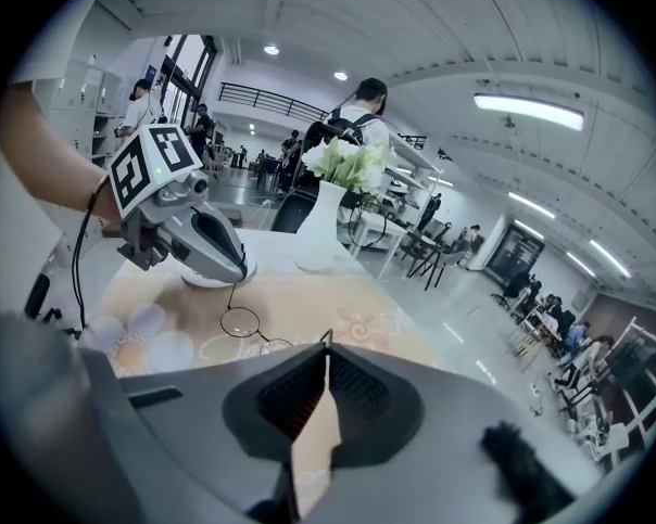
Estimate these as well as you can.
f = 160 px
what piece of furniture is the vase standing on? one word Table
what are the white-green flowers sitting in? The flowers are in a white vase on the table.
Tell which is farther away: the round lens near [239, 322] or point [390, 282]. point [390, 282]
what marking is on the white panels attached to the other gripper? Black-and-white square fiducial markers
